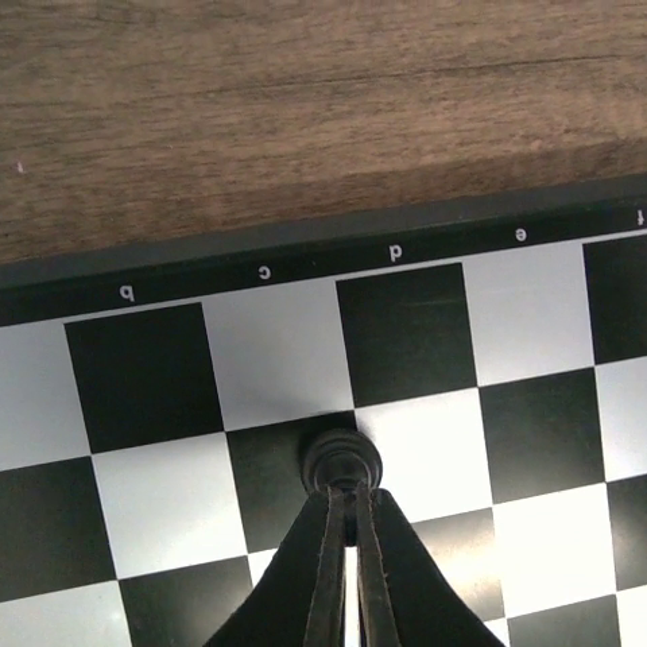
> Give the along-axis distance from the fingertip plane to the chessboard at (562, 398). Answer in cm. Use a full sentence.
The axial distance from the jaws to the chessboard is 4.3 cm.
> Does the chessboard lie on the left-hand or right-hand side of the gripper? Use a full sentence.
Compared with the jaws, the chessboard is off to the right.
